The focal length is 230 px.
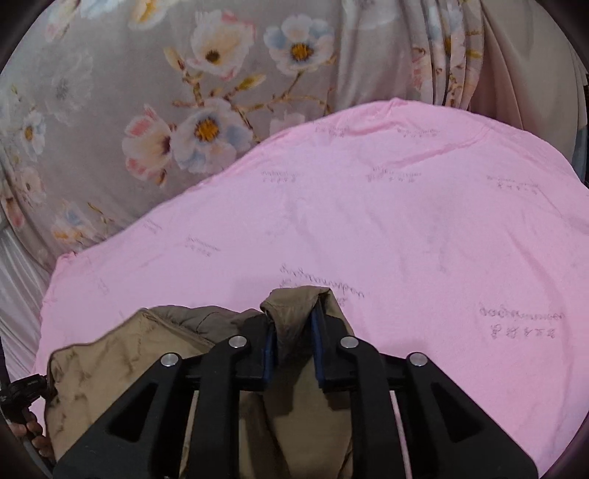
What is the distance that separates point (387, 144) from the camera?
414 millimetres

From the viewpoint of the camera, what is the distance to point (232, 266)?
1.038 feet

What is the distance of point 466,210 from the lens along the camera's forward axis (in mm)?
227

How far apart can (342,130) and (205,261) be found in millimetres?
430

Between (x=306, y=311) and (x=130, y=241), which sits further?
(x=130, y=241)

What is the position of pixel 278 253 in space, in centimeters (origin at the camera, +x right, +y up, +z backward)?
(-2.1, -1.9, -29.9)

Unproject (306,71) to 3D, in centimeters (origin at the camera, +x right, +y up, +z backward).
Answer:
(2.8, 40.7, -44.2)

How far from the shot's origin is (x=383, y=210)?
284mm

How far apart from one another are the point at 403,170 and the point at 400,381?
1.140 feet

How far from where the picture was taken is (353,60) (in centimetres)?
42.3

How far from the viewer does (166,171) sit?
1.809 ft

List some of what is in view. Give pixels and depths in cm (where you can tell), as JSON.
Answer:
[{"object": "jacket", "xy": [122, 369]}, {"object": "pink sheet", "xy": [405, 228], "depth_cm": 24.8}, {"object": "grey floral curtain", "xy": [184, 92], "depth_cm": 41.4}]

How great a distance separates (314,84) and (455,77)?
399 mm

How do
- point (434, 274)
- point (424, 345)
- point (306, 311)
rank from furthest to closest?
point (434, 274), point (424, 345), point (306, 311)

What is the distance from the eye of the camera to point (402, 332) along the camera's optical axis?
16.3 cm

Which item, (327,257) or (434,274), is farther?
(327,257)

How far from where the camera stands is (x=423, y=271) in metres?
0.20

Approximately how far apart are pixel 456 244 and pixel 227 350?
9.51 inches
